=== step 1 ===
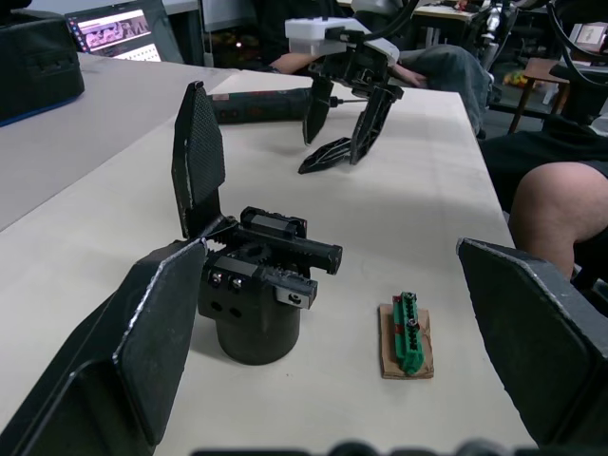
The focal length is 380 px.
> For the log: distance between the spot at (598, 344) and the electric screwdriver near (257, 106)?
Just about 43.5 centimetres.
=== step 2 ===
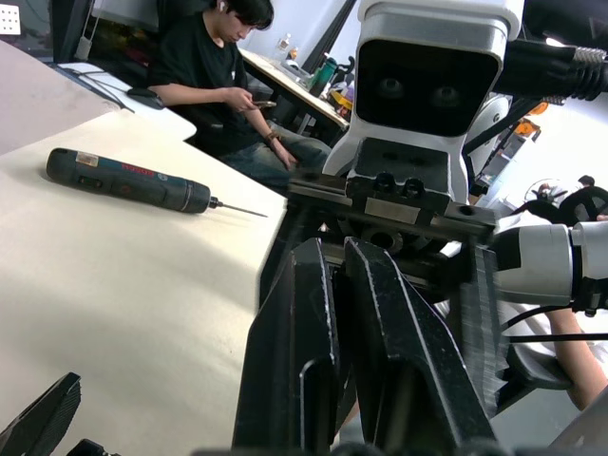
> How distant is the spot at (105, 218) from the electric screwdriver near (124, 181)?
Just about 4.3 centimetres.
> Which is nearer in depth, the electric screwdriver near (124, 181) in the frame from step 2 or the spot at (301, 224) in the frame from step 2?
The spot at (301, 224) in the frame from step 2, I think.
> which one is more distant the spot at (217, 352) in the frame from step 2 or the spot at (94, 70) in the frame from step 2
The spot at (94, 70) in the frame from step 2 sits farther back.
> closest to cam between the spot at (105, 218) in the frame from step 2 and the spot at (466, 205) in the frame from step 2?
the spot at (466, 205) in the frame from step 2
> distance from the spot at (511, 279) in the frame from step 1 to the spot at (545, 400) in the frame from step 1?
Roughly 2.3 centimetres in a straight line.
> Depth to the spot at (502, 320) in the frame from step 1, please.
Approximately 8.1 centimetres.
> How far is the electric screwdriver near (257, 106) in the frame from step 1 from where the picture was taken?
Roughly 44.9 centimetres from the viewpoint.
